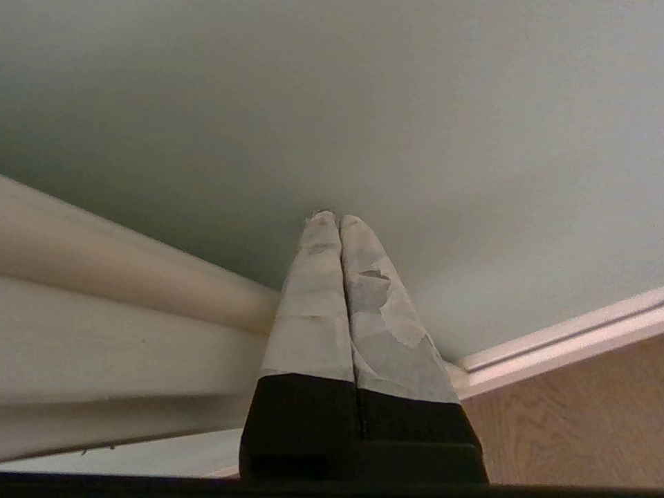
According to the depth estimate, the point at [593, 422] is 0.699m from the camera.
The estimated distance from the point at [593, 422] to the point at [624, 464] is 0.063m.
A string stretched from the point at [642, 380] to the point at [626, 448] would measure 0.102m.
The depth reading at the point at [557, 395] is 0.722m.
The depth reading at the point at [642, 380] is 0.697m.
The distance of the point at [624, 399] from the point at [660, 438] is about 0.062m.
